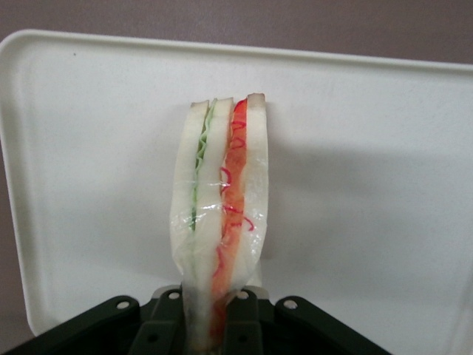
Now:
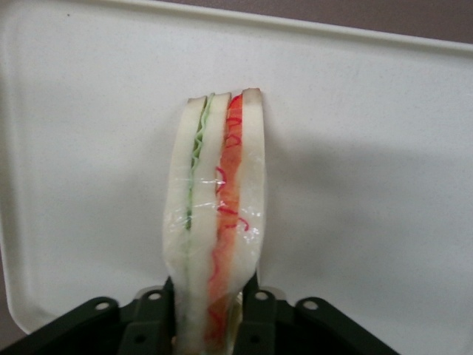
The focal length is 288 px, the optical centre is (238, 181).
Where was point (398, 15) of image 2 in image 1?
[362, 40]
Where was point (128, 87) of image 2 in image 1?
[130, 114]
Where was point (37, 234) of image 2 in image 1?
[52, 251]
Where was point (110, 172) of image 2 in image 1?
[117, 190]
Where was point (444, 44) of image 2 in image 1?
[403, 63]
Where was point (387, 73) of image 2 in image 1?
[357, 89]
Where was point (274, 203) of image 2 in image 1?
[267, 208]
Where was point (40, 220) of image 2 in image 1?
[54, 237]
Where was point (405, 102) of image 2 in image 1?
[375, 113]
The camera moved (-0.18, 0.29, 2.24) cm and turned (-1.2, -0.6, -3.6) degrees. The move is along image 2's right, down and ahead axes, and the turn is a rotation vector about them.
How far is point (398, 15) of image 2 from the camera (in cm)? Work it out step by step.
In image 1: (362, 40)
Lens distortion: small
Corrected for the turn = (362, 40) rotated by (1.2, 0.6, 3.6) degrees = (376, 40)
Parallax in y = 40 - 15 = 25 px
Pixels from centre = 40 - 181 = -141 px
Depth = (focal length * move down - pixels from centre * move ahead) / parallax = (288 * 0.29 - (-141) * 2.24) / 25 = (83.52 - (-315.84)) / 25 = 399.36 / 25 = 16.0 cm
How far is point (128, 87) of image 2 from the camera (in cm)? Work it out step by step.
In image 1: (130, 114)
Lens distortion: small
Corrected for the turn = (130, 114) rotated by (1.2, 0.6, 3.6) degrees = (137, 101)
Parallax in y = 101 - 87 = 14 px
Pixels from centre = 101 - 181 = -80 px
Depth = (focal length * move down - pixels from centre * move ahead) / parallax = (288 * 0.29 - (-80) * 2.24) / 14 = (83.52 - (-179.2)) / 14 = 262.72 / 14 = 18.8 cm
